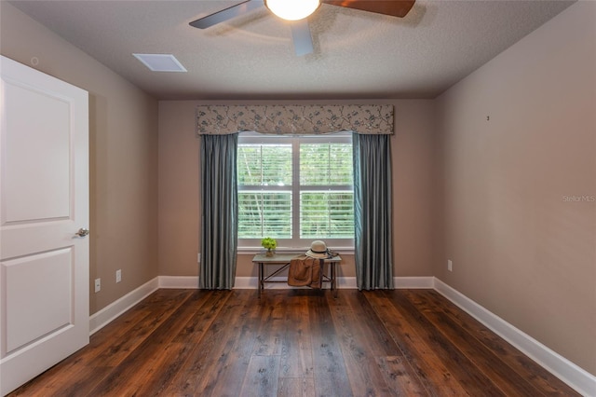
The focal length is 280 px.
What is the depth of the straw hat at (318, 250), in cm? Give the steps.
Edges: (305, 253), (327, 253)
Actual size ≈ 27.9 cm
Size in pixels = 327 - 305 = 22 px
Distance from the camera = focal length × actual size / size in pixels = 280 × 27.9 / 22 = 355.1 cm
